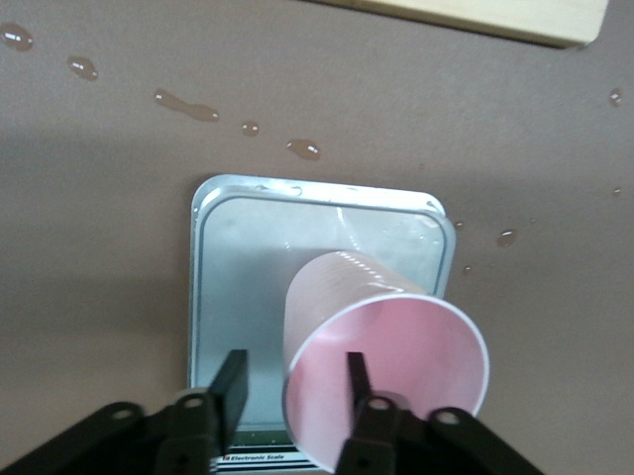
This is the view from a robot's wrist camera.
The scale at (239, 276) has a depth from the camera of 20.3 centimetres.
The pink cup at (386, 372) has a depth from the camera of 20.2 centimetres.
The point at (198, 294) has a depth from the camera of 20.4 centimetres.
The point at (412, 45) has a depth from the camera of 21.7 centimetres.
